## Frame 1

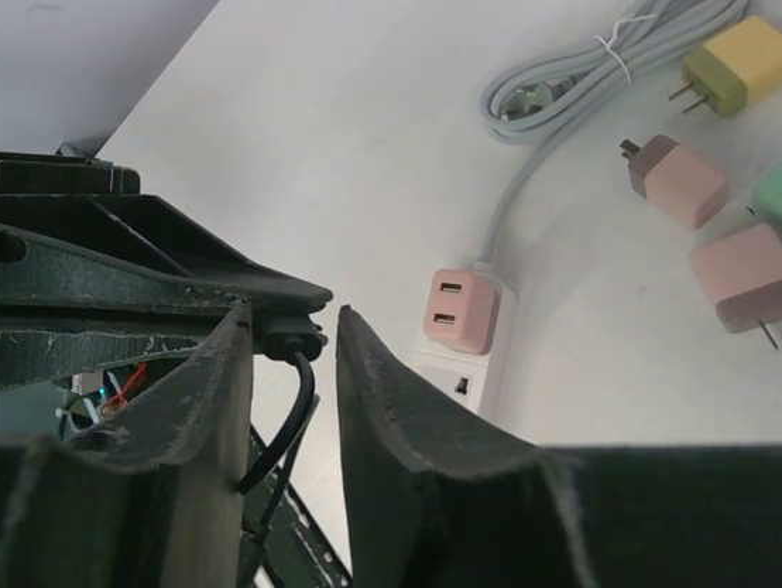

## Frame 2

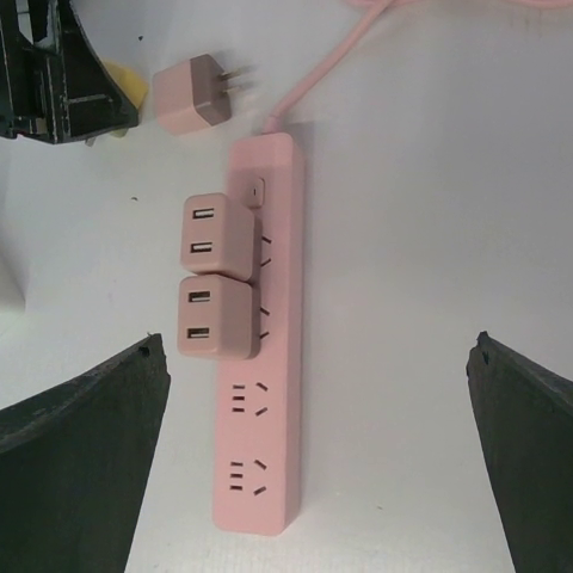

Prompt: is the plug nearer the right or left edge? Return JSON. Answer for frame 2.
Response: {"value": "left"}

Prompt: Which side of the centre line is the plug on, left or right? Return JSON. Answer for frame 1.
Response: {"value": "right"}

